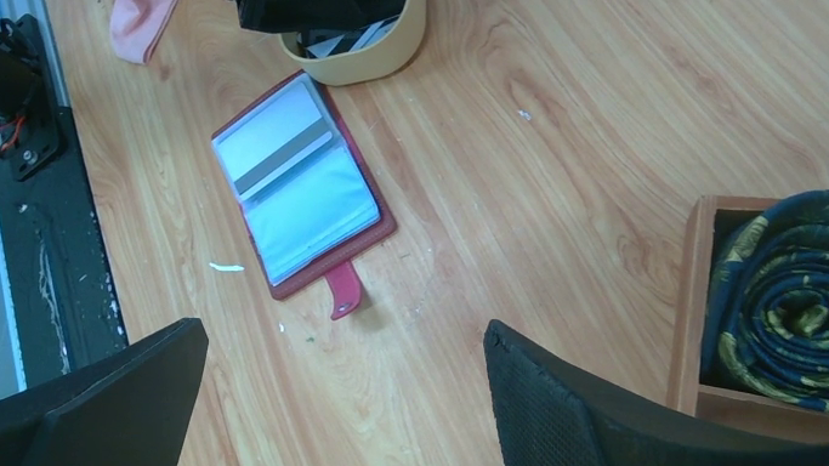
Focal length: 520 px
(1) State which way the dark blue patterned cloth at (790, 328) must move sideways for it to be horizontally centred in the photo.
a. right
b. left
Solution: b
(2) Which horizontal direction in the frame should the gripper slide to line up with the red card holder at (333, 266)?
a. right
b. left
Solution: b
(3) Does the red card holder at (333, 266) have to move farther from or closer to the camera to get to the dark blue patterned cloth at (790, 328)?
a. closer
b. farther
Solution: a
